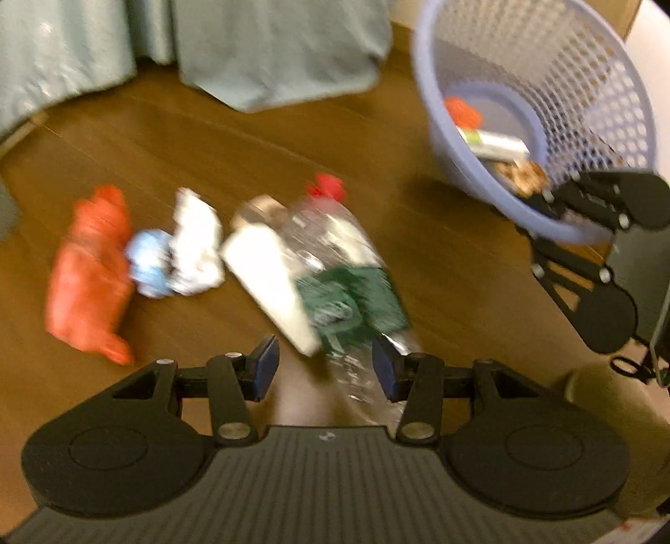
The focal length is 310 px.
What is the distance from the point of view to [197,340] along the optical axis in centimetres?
20.0

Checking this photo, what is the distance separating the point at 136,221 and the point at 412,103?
40.2cm

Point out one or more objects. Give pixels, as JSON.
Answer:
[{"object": "bottle", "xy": [335, 268]}]

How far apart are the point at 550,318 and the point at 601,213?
0.146 m

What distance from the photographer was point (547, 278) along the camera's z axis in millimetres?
188

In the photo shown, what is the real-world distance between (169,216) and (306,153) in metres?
0.154

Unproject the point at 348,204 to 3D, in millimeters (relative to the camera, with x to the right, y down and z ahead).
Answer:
(10, -65, 288)

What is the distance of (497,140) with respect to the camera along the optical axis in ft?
0.739

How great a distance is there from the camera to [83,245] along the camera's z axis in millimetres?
152

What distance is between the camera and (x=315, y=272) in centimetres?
18.6

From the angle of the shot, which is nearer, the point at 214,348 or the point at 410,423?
the point at 410,423

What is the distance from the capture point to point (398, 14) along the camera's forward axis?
0.526 m

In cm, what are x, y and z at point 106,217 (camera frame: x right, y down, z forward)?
(-16.0, -4.0, 17.4)

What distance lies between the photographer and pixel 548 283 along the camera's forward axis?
0.187m

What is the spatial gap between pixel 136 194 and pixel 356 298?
23.4 cm

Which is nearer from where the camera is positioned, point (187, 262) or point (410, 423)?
point (410, 423)

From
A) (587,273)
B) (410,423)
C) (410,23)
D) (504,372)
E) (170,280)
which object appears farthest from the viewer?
(410,23)

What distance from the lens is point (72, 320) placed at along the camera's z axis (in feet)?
0.433
